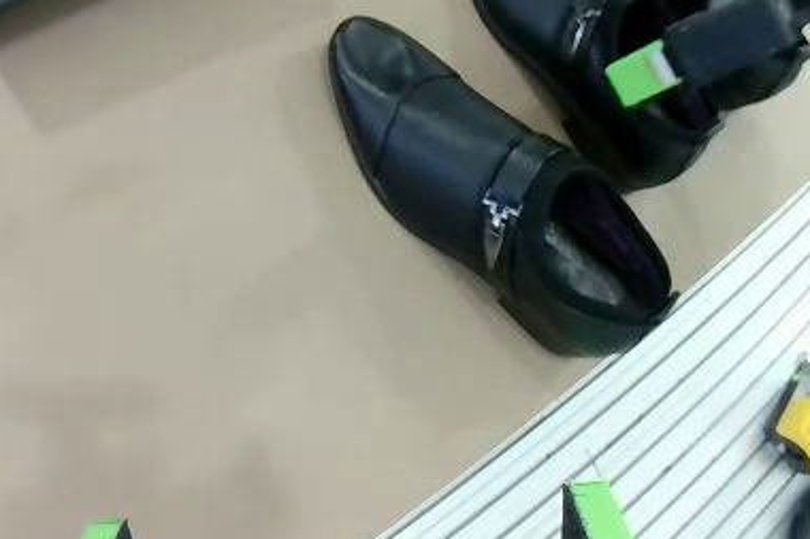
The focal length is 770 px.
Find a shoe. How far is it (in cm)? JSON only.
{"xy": [472, 182], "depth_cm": 44.0}
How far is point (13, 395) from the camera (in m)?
0.413
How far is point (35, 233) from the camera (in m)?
0.428
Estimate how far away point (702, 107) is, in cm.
47.4
